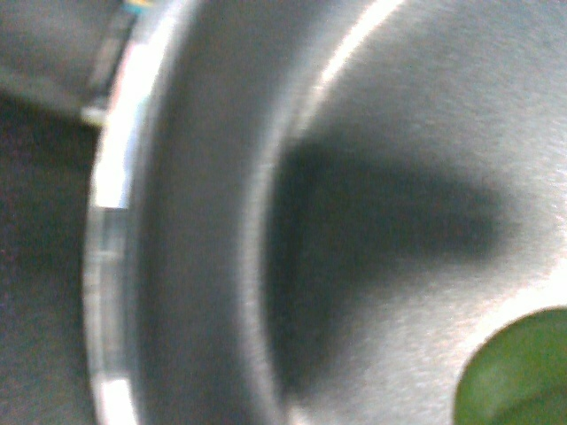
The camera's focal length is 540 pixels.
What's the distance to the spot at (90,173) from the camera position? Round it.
The spot at (90,173) appears at a camera distance of 13cm.
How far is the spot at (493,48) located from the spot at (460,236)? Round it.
The vector from the spot at (493,48) to the spot at (460,236) has a length of 5cm.
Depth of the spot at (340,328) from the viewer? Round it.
The estimated depth of the spot at (340,328) from the camera is 13cm.
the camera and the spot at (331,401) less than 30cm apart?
Yes.
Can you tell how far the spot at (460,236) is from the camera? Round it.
The camera is separated from the spot at (460,236) by 13cm.
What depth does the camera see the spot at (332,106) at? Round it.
The estimated depth of the spot at (332,106) from the camera is 13cm.
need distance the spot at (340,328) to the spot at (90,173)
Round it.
Straight-line distance, the spot at (340,328) to the spot at (90,173): 7cm.
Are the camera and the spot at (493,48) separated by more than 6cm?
Yes.
